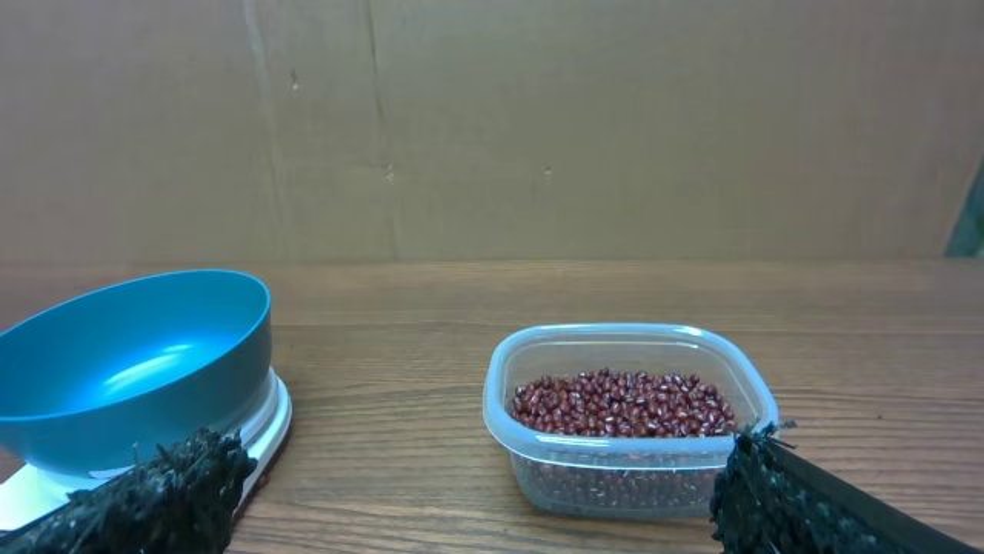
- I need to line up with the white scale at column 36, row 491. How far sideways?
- My estimate is 276 millimeters left.
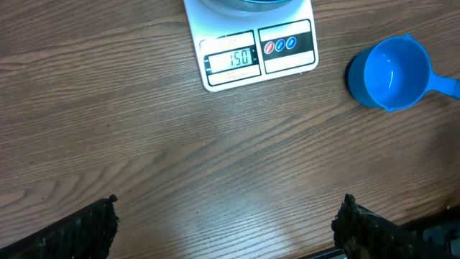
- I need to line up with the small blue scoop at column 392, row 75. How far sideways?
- My estimate is 228 millimeters right.
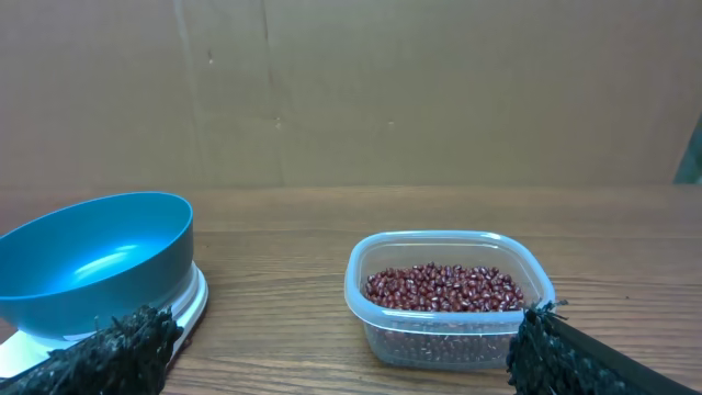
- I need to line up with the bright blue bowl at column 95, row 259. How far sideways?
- My estimate is 267 millimeters left.
